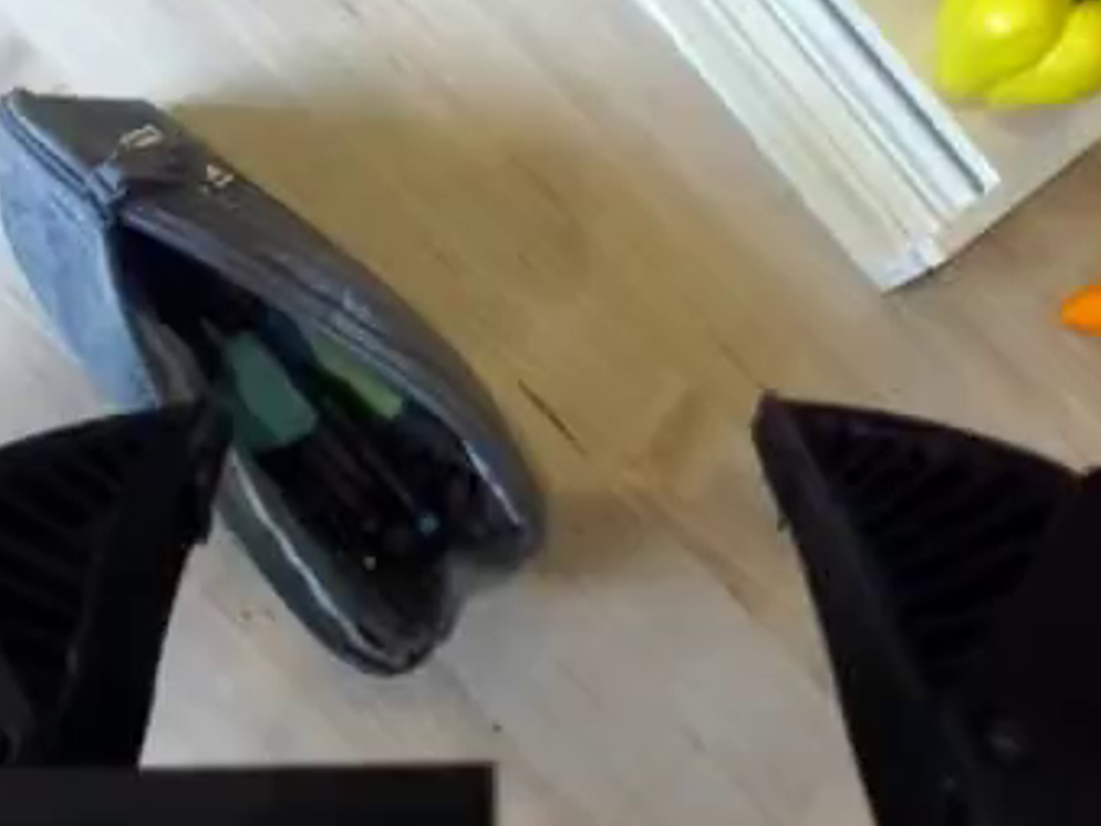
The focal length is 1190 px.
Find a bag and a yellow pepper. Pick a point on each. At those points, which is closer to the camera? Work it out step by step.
Bag: at (212, 302), depth ≈ 40.6 cm
Yellow pepper: at (1044, 21), depth ≈ 35.6 cm
Depths: 35.6 < 40.6
Answer: yellow pepper
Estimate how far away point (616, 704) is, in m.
0.43
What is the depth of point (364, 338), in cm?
36.3
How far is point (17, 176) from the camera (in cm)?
40.4
